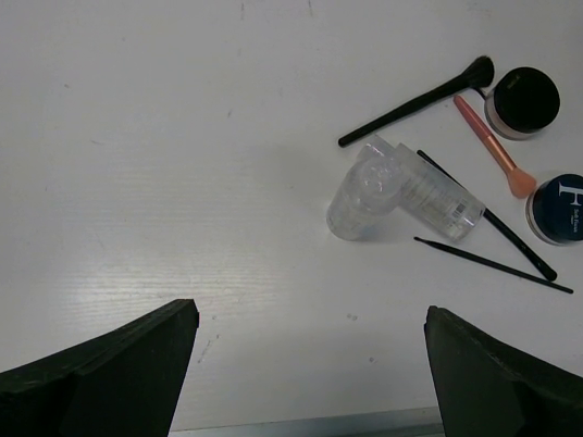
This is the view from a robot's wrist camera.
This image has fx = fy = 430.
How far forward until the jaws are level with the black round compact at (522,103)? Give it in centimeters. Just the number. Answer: 28.4
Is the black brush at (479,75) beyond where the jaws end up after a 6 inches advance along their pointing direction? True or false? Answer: true
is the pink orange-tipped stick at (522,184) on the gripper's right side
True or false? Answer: true
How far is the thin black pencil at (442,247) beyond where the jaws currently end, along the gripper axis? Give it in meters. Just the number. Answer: 0.178
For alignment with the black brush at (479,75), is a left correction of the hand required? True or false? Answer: false
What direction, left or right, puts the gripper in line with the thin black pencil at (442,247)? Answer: right
